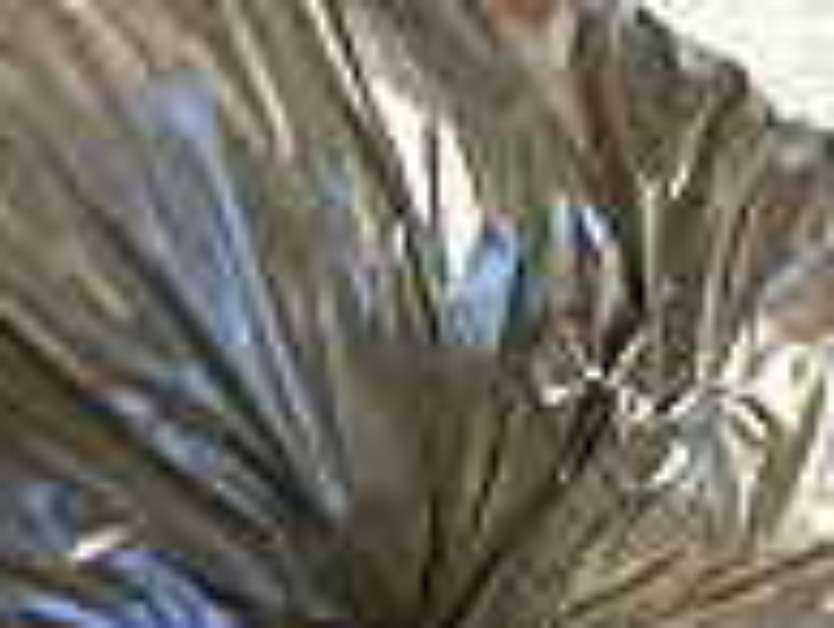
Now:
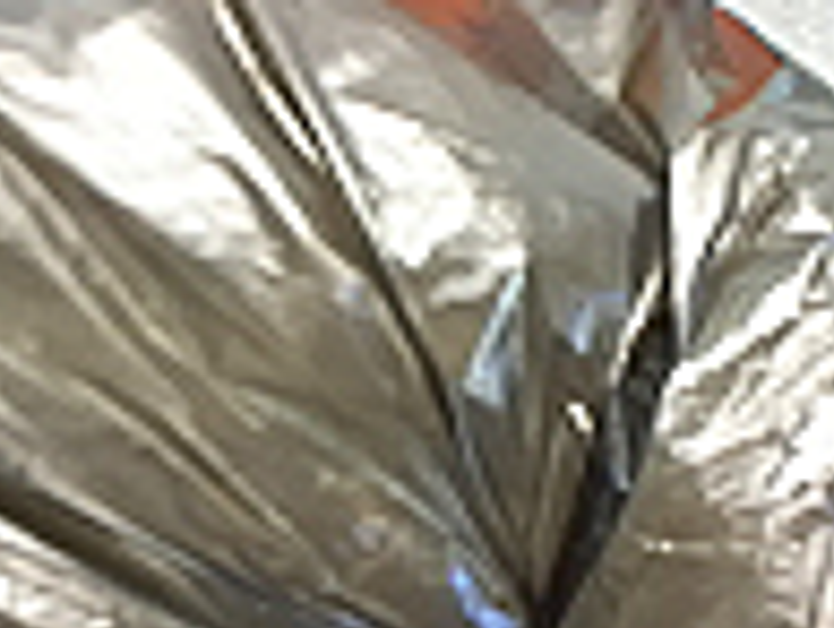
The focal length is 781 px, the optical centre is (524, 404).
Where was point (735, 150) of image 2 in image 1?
out of view
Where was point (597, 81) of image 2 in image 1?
out of view
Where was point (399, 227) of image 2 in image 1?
out of view
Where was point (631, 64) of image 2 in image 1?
out of view
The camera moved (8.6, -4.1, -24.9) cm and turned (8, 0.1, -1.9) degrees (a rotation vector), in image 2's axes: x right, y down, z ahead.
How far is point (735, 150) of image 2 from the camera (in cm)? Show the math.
In image 1: out of view, so can't triangulate
Depth by eye ≈ 12.1 cm
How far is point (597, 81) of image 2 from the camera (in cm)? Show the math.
In image 1: out of view, so can't triangulate
Depth by eye ≈ 12.6 cm
